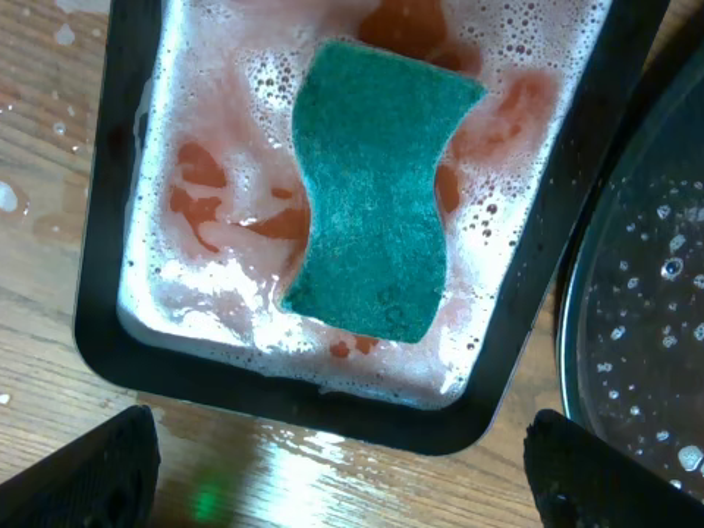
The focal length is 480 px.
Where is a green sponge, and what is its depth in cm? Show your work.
Pixel: (383, 107)
Edge pixels: (341, 327), (398, 56)
Size in pixels = √((398 − 341)² + (327 − 56)²) = 277 px
Real size ≈ 10.9 cm
Depth = focal length × real size ÷ size in pixels = 480 × 10.9 ÷ 277 = 18.9 cm
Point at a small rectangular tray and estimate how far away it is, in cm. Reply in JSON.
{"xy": [151, 368], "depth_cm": 22.1}
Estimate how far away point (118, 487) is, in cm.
8.1
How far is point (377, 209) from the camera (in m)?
0.189
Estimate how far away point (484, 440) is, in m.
0.271
